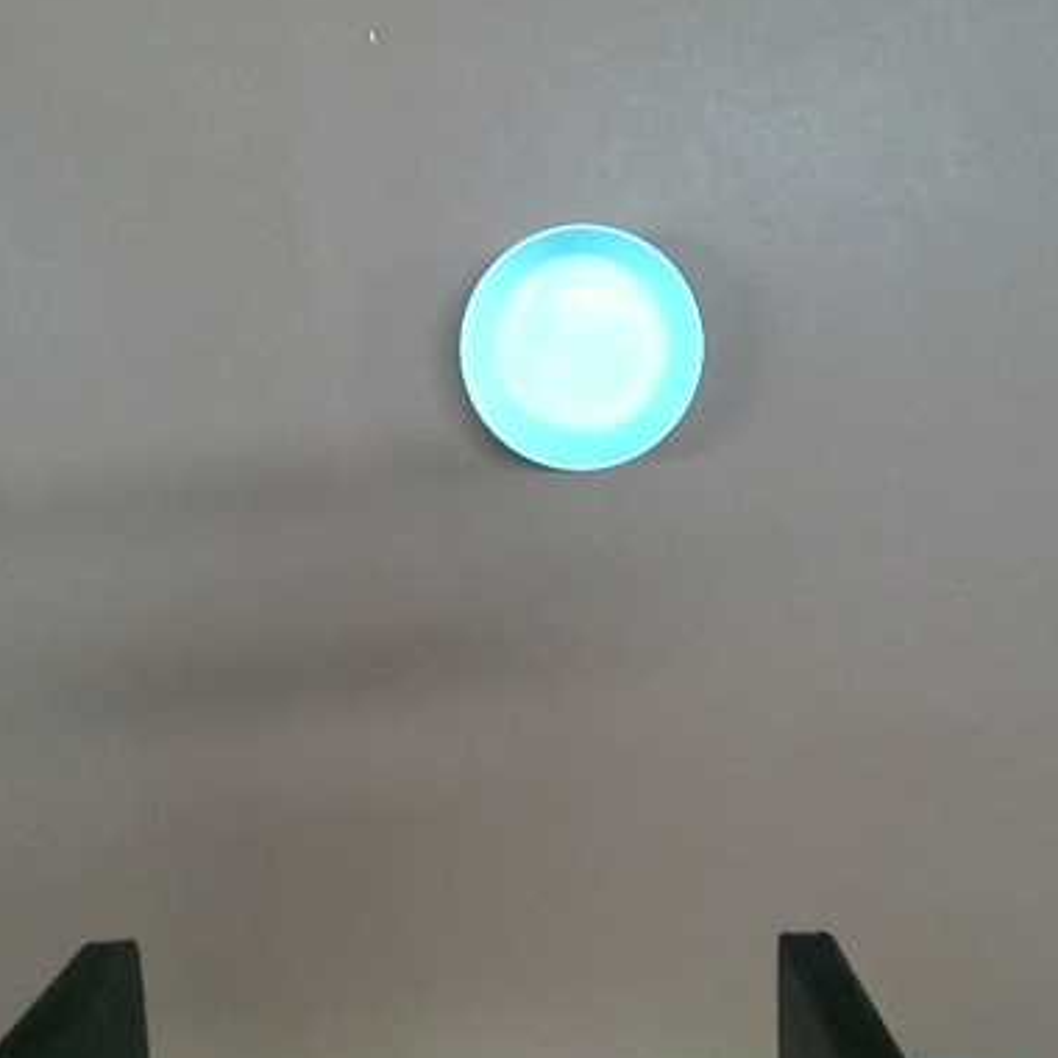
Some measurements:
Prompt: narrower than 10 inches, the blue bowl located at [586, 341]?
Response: yes

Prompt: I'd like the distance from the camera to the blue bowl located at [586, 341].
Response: Roughly 22.0 inches from the viewpoint.

